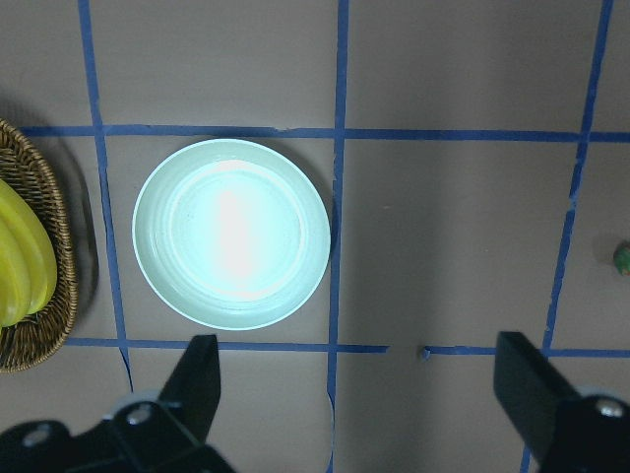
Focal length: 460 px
**Question:** how far ahead along the gripper direction is the pale mint plate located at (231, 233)
Measure in inches.
**Answer:** Around 12.4 in forward.

**Question:** Which side would I find the pale mint plate on relative to my fingers, left or right?
**Answer:** Left, that's it.

